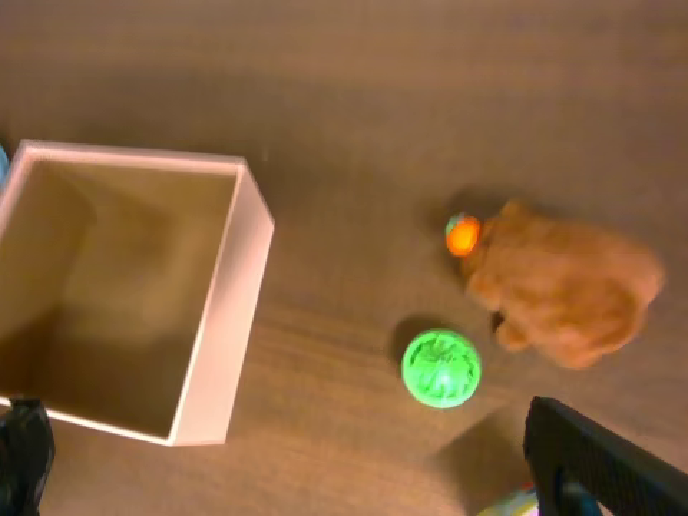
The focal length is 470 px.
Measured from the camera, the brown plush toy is 273 millimeters away.
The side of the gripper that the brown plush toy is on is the right.
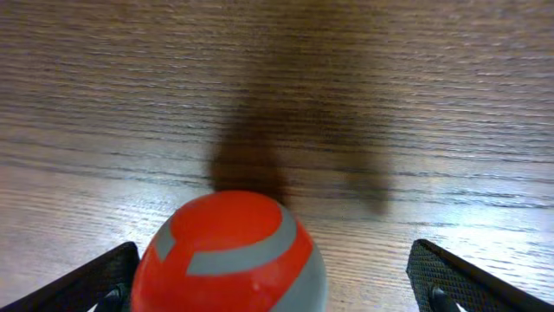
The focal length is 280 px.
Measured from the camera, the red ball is 72 millimeters away.
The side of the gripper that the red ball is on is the left.
